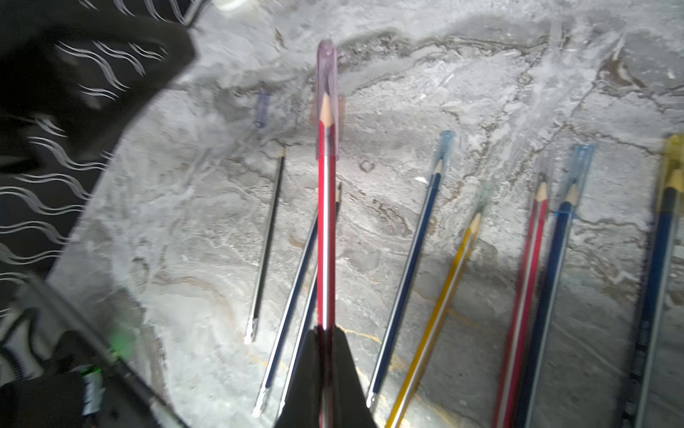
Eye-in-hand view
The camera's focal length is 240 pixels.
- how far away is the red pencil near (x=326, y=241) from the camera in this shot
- about 97 mm
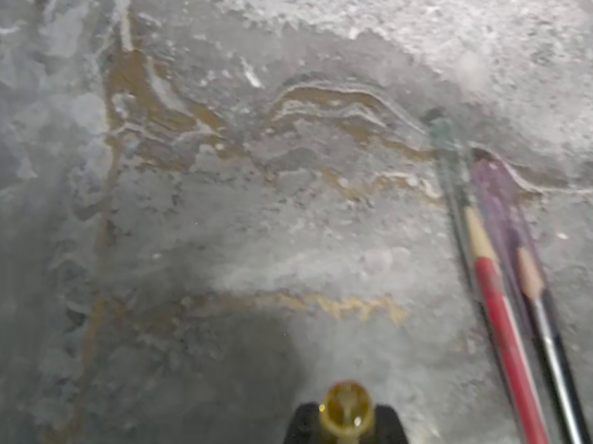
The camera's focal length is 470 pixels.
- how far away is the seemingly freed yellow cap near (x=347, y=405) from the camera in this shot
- about 91 mm
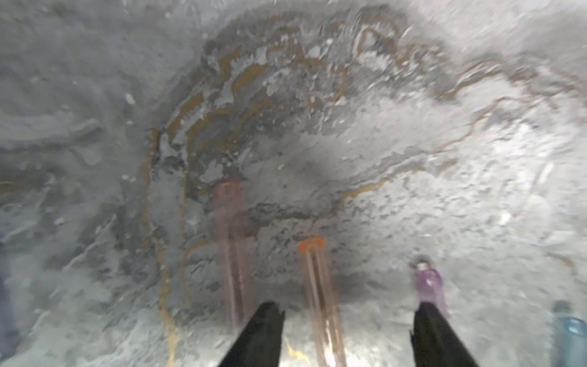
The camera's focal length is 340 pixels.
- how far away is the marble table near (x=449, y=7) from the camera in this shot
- about 119 mm
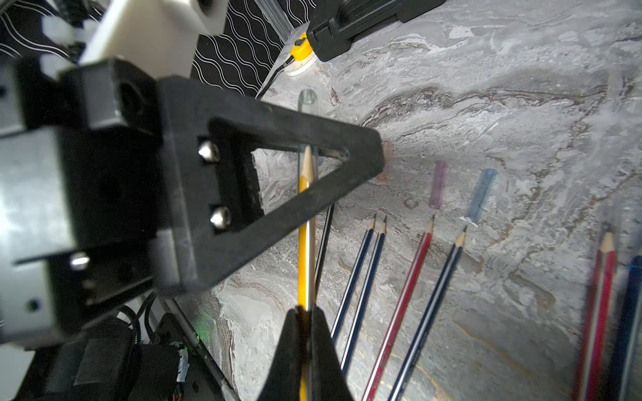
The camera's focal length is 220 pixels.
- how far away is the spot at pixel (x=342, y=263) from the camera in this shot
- about 246 mm
